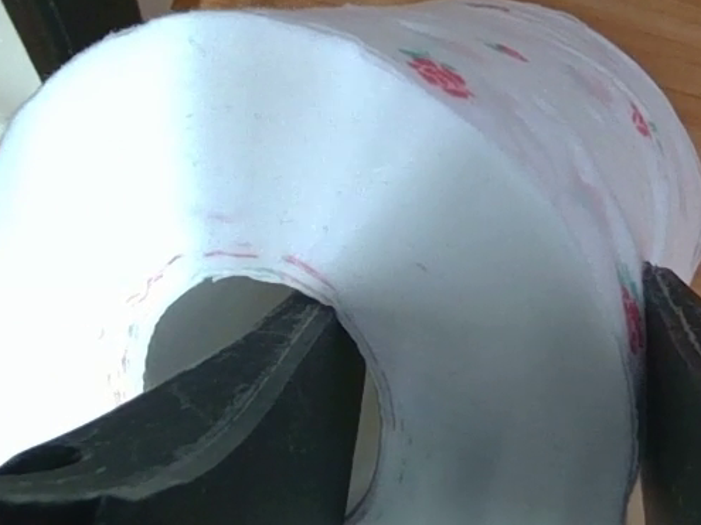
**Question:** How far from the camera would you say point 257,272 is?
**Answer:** 12.2cm

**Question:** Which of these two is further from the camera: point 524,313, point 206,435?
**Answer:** Point 524,313

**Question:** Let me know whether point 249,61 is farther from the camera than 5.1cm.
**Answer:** Yes

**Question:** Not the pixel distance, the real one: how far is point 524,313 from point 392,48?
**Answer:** 3.7cm

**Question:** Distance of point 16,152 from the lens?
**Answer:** 13.1cm

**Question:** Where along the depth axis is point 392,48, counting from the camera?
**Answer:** 11.4cm

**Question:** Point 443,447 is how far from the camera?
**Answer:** 12.1cm

